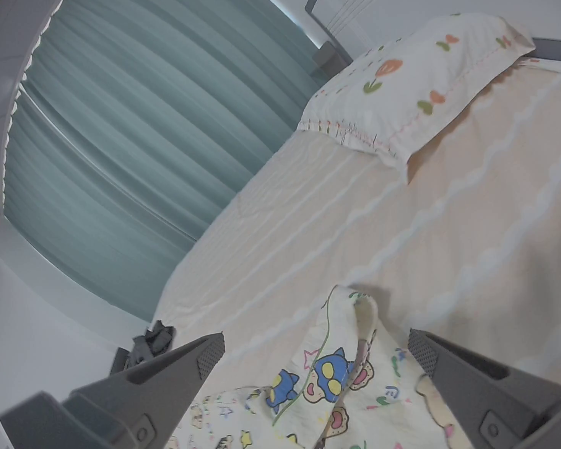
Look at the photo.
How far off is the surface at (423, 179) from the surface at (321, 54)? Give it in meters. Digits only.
1.238
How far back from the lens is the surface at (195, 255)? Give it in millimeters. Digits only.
1113
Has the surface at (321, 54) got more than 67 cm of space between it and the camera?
yes
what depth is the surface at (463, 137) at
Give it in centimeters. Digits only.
17.0
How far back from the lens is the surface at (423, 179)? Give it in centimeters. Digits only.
18.9
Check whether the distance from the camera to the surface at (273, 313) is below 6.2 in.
no
